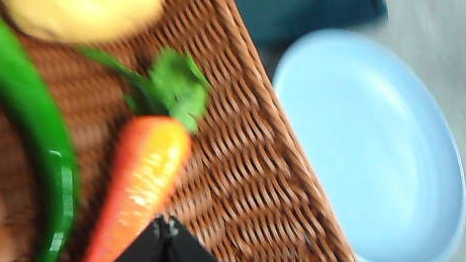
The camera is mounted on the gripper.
If the photo is revealed on screen with a downward wipe, which of the carrot @ (137, 184) or the long green pepper @ (16, 99) shows up first?
A: the long green pepper
B: the carrot
Answer: A
Going left to right through the image, is the carrot @ (137, 184) the first of the carrot @ (137, 184) and the long green pepper @ (16, 99) you would count?
A: no
B: yes
Answer: A
If a person looks straight into the lens, is the long green pepper @ (16, 99) on their left side relative to the carrot @ (137, 184)?
A: yes
B: no
Answer: B
